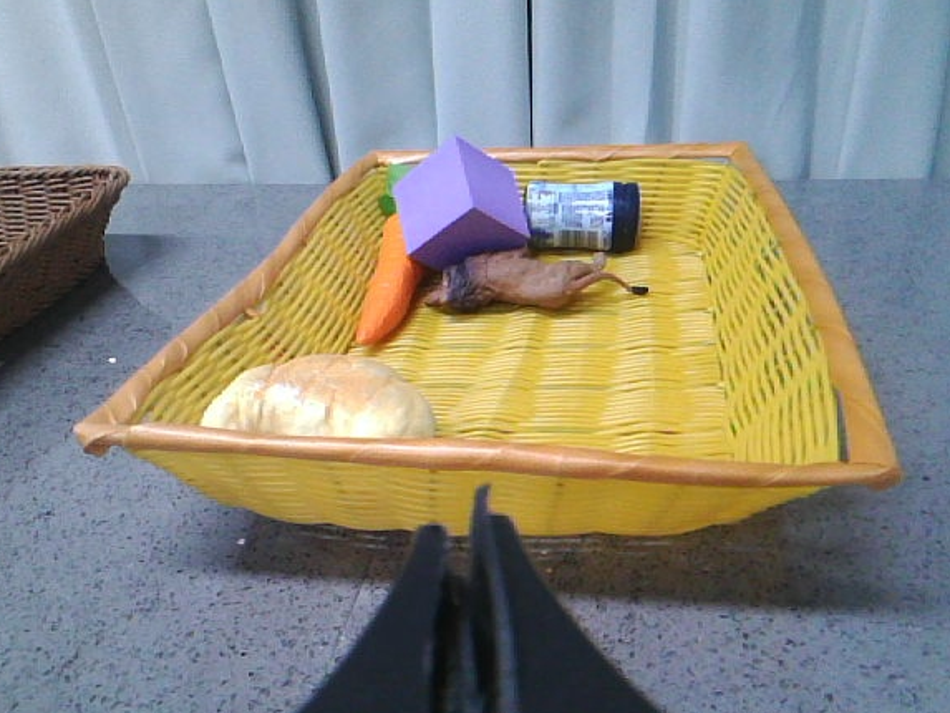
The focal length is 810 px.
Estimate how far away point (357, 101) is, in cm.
75.2
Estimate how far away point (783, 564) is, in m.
0.329
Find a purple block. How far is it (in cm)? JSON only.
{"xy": [458, 201], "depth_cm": 49.4}
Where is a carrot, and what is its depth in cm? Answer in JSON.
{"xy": [395, 281], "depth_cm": 50.6}
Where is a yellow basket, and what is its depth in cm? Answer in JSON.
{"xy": [708, 400], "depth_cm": 41.2}
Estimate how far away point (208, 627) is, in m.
0.323
